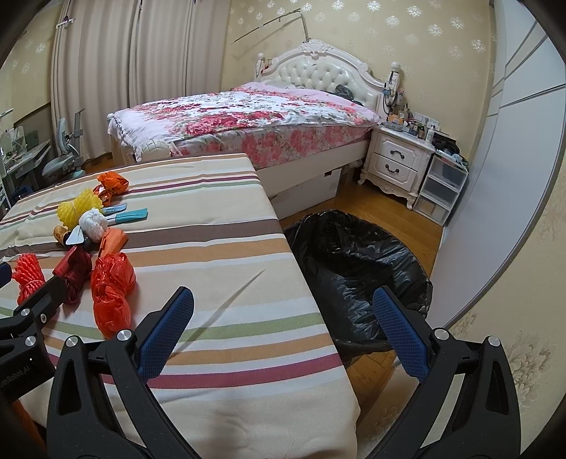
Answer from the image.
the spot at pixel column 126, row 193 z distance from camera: 30.8 cm.
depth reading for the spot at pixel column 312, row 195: 140.5 cm.
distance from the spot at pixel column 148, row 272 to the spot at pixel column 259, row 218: 15.2 cm.
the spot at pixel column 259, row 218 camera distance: 27.9 cm.
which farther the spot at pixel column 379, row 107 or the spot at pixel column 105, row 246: The spot at pixel column 379, row 107.
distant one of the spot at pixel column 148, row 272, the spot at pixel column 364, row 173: The spot at pixel column 364, row 173.
